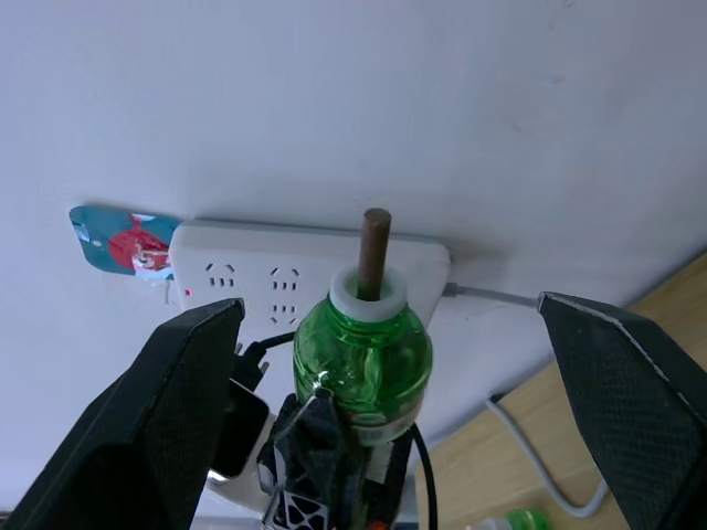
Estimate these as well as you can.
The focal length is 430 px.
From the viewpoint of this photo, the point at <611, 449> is 0.076 m away.
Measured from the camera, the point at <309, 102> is 0.232 m away.
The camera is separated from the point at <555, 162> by 0.258 m.
